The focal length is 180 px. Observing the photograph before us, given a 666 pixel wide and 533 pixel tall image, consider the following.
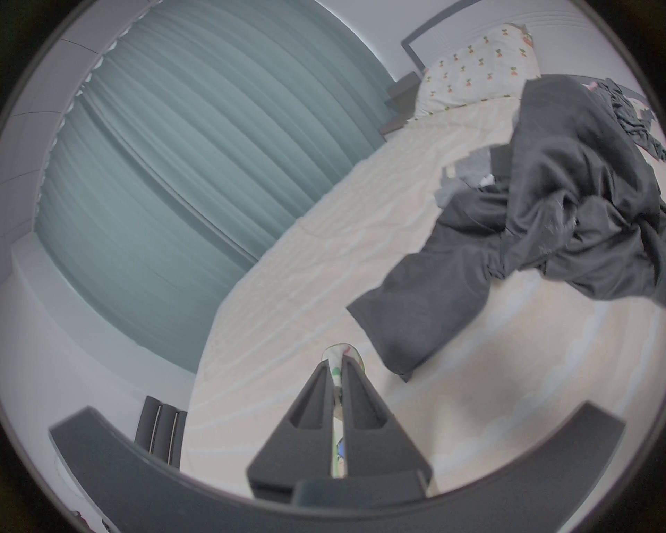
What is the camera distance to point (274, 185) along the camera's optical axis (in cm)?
107.0

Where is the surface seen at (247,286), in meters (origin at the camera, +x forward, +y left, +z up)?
(0.832, 0.420, -0.095)

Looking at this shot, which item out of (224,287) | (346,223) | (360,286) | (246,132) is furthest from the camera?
(224,287)

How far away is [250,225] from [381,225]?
3.380ft

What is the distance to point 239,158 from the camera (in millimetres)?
938

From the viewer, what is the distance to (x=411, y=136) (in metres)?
0.623

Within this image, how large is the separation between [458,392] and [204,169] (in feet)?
4.612

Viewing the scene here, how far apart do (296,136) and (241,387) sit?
1.274 m

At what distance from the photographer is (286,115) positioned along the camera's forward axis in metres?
0.902

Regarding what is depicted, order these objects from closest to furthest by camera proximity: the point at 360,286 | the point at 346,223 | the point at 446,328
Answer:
the point at 446,328 < the point at 360,286 < the point at 346,223

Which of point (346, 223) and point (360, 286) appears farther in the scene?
point (346, 223)

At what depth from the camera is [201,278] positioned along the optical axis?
46.62 inches

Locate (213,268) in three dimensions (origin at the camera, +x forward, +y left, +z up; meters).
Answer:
(1.181, 0.877, -0.011)

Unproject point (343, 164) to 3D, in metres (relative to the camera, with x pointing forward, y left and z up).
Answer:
(1.129, -0.074, 0.699)

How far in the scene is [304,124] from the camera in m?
0.952

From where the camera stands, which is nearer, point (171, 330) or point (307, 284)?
point (307, 284)

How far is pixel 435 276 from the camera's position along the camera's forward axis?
160 millimetres

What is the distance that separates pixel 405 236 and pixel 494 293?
174mm

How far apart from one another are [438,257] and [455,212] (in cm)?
5.4

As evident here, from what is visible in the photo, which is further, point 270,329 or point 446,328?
point 270,329

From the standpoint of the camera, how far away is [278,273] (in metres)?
0.619

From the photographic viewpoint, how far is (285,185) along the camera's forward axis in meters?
1.089

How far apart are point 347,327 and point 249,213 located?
111.0cm
